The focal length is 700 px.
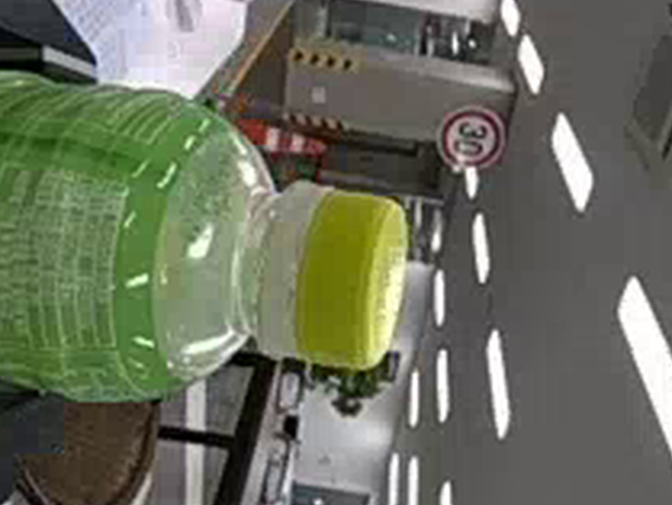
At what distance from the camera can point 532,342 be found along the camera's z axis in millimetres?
5866

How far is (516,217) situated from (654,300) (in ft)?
10.748

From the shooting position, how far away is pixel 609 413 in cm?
418.1

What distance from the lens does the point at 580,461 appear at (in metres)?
4.538

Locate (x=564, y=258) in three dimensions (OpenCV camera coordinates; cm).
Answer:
(179.4, 4.8, 535.8)

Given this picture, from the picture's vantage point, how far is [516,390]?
20.156 ft

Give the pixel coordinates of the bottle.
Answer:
(27,233)

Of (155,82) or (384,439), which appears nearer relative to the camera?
(155,82)

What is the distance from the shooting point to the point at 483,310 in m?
7.752

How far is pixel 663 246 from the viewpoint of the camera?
12.221 ft

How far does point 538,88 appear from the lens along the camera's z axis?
22.662ft

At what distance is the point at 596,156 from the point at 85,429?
4.408 meters

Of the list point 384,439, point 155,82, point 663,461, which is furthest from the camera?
point 384,439

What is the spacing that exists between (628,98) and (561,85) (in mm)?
1642

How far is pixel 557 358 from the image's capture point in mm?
5231

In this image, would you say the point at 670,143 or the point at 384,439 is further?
the point at 384,439

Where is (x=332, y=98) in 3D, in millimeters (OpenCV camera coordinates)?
(-28, -1763, 7872)

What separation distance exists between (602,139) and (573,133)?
688 mm
